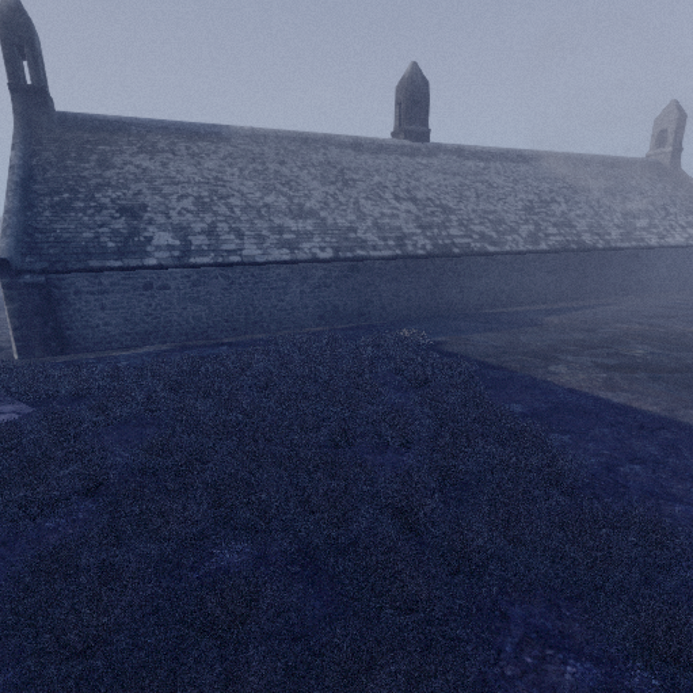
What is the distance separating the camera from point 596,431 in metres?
7.97

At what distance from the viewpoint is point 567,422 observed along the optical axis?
8410mm

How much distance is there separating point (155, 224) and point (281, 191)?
5.96 m

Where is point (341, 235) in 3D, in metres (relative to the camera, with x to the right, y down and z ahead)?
(-0.30, -4.81, 19.45)

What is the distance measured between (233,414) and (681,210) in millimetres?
35778

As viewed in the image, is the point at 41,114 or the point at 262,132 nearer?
the point at 41,114

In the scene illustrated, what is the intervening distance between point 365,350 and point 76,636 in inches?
432

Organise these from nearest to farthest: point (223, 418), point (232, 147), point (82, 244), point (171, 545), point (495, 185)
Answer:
point (171, 545) < point (223, 418) < point (82, 244) < point (232, 147) < point (495, 185)

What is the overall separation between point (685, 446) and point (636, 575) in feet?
14.5

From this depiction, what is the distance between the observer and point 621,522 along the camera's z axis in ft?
15.7

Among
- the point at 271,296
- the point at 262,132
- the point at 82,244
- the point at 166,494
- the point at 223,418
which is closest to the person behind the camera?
the point at 166,494

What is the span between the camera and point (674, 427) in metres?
8.13

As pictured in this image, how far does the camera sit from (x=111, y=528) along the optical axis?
4815mm

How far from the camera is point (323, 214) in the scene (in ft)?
65.3

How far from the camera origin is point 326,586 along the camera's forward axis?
3.88 metres

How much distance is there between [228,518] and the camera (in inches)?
193

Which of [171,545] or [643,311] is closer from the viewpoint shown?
[171,545]

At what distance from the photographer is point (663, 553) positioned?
4.33 m

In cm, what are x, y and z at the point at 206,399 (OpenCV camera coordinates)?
(-292, 112, 883)

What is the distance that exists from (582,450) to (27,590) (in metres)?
7.71

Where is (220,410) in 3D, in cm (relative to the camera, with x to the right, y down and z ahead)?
(-244, 124, 817)

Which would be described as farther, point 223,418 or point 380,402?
point 380,402

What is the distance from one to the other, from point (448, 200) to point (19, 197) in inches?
754
